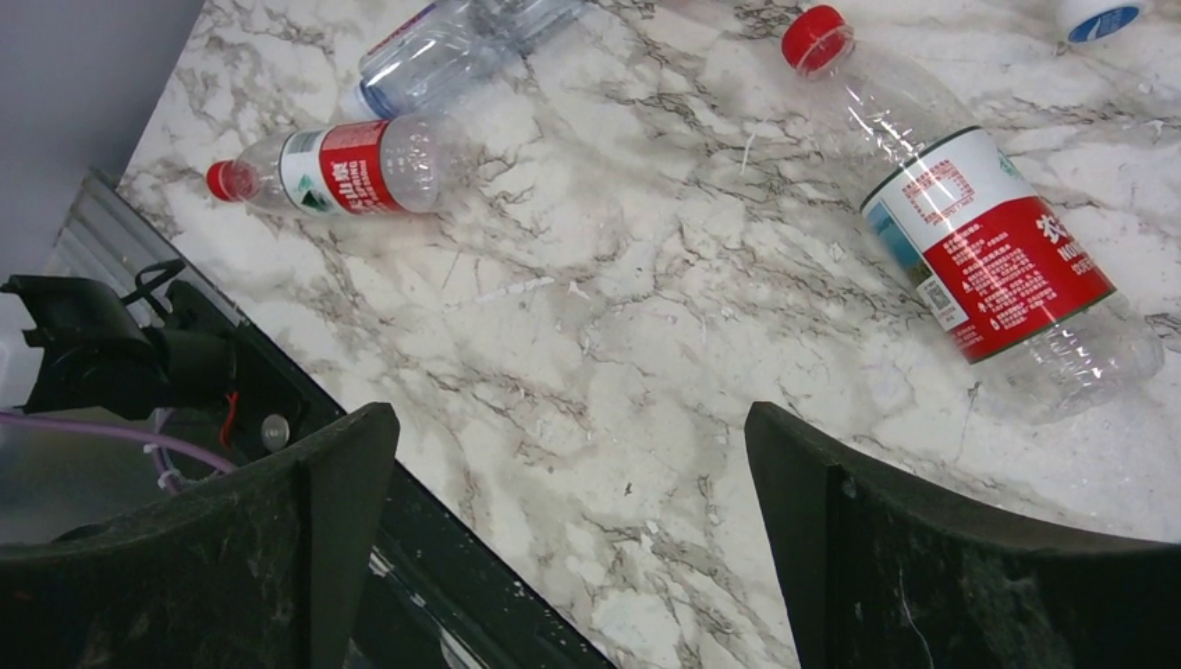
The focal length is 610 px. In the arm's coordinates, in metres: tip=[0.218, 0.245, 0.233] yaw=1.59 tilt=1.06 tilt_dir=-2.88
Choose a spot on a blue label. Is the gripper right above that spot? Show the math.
Blue label: pixel (1088, 27)
Going straight down, the gripper lands at: (729, 415)
Offset right in the picture ≈ 0.175 m
Offset up in the picture ≈ 0.170 m
Picture right, in the arm's axes = (cos(yaw), sin(yaw)) = (cos(1.59), sin(1.59)) = (-0.019, 1.000)
Picture up, in the arm's axes = (-sin(yaw), cos(yaw)) = (-1.000, -0.019)
Move = offset right × picture right + offset up × picture up = 0.175 × (-0.019, 1.000) + 0.170 × (-1.000, -0.019) = (-0.173, 0.172) m
Target = tip + move = (0.218, 0.245) + (-0.173, 0.172) = (0.045, 0.417) m
Length of the move = √((-0.173)² + 0.172²) = 0.244 m
Lined up (within 0.02 m)? 0.244 ≥ 0.02, so no
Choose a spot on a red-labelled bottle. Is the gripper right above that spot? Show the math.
Red-labelled bottle: pixel (1052, 335)
Going straight down, the gripper lands at: (729, 415)
Offset right in the picture ≈ 0.144 m
Offset up in the picture ≈ 0.029 m
Picture right, in the arm's axes = (cos(yaw), sin(yaw)) = (cos(1.59), sin(1.59)) = (-0.019, 1.000)
Picture up, in the arm's axes = (-sin(yaw), cos(yaw)) = (-1.000, -0.019)
Move = offset right × picture right + offset up × picture up = 0.144 × (-0.019, 1.000) + 0.029 × (-1.000, -0.019) = (-0.032, 0.143) m
Target = tip + move = (0.218, 0.245) + (-0.032, 0.143) = (0.186, 0.388) m
Length of the move = √((-0.032)² + 0.143²) = 0.147 m
Lined up (within 0.02 m)? 0.147 ≥ 0.02, so no
